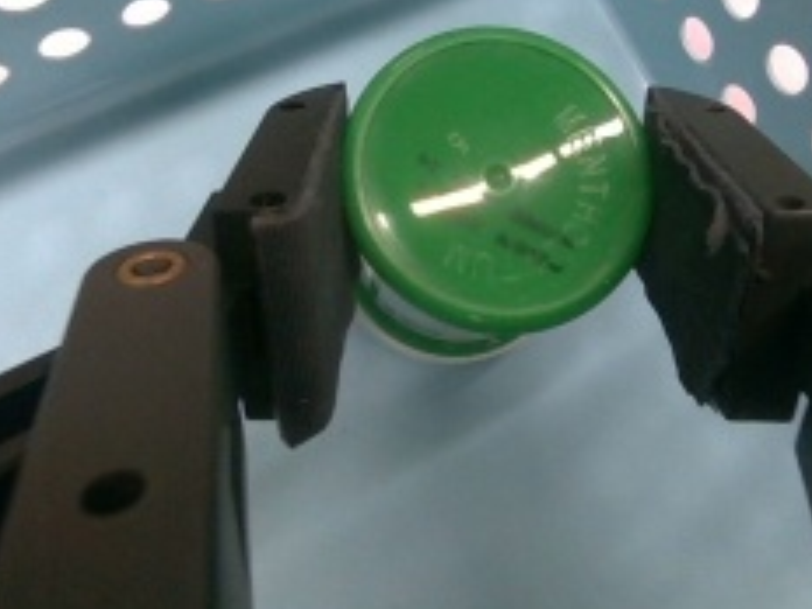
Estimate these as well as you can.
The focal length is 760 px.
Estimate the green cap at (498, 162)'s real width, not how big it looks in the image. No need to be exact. Around 4 cm
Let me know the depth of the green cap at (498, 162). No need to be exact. Around 9 cm
